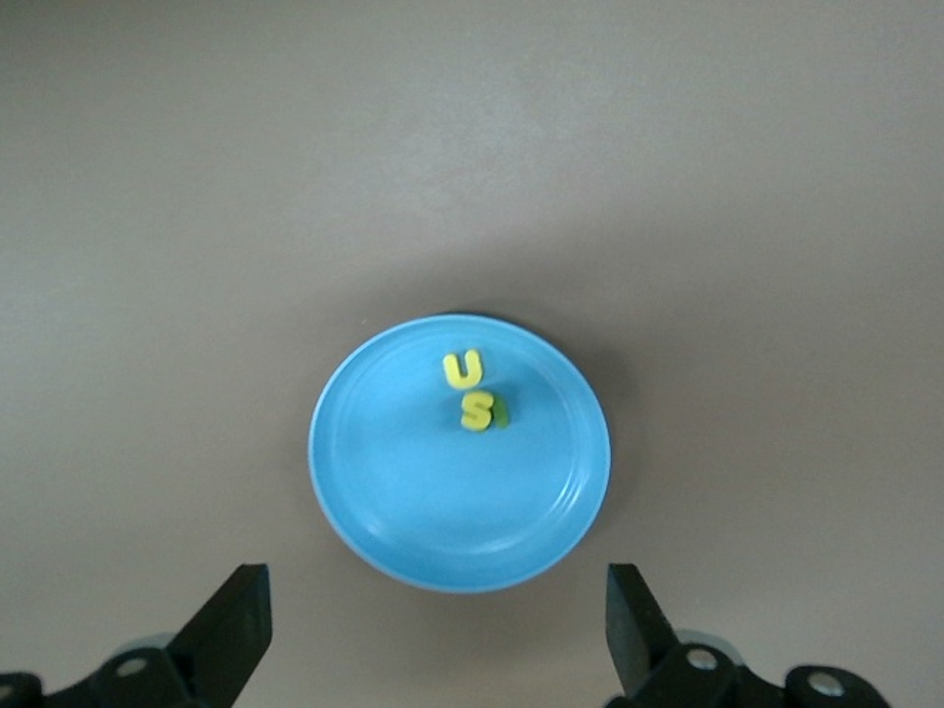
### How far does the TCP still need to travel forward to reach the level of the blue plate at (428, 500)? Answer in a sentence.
The forward distance from the fingertips along the tool axis to the blue plate at (428, 500) is 23.4 cm.

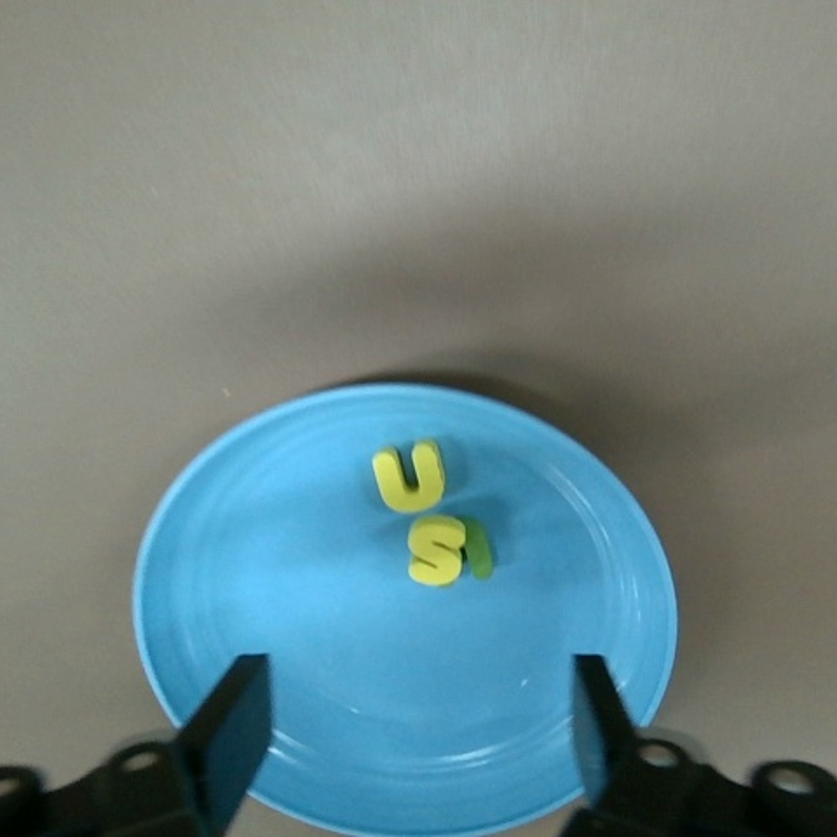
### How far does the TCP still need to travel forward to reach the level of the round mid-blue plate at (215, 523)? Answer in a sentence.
The forward distance from the fingertips along the tool axis to the round mid-blue plate at (215, 523) is 8.8 cm.

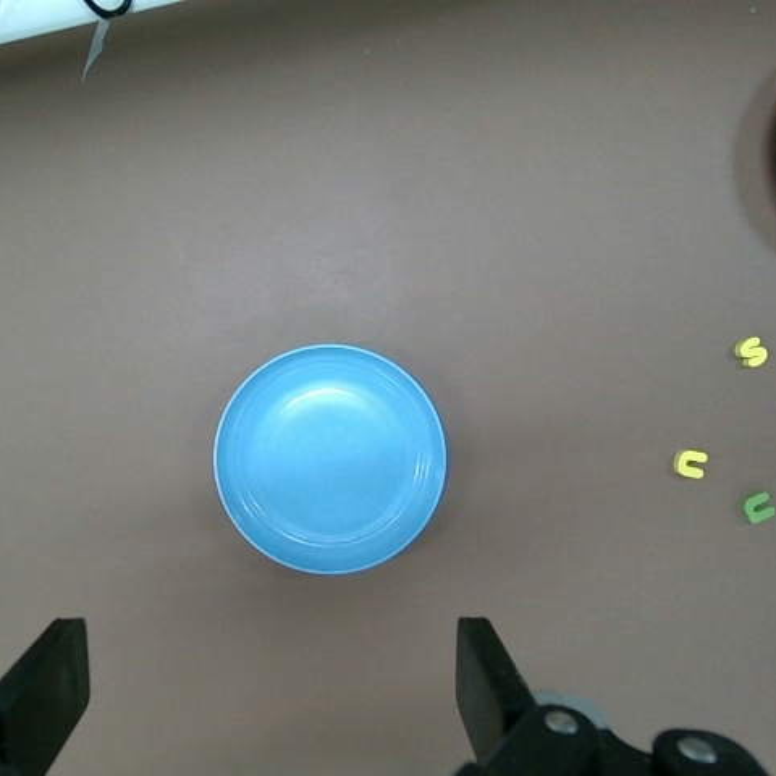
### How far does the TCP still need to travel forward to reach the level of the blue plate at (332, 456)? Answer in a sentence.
The forward distance from the fingertips along the tool axis to the blue plate at (332, 456) is 38.7 cm.

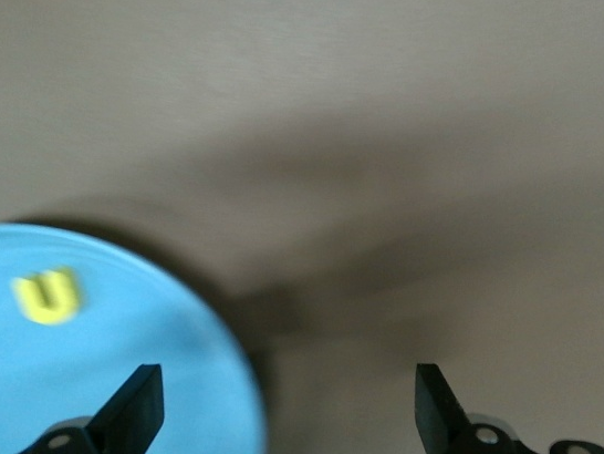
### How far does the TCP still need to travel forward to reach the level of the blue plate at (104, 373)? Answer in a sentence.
The forward distance from the fingertips along the tool axis to the blue plate at (104, 373) is 4.4 cm.

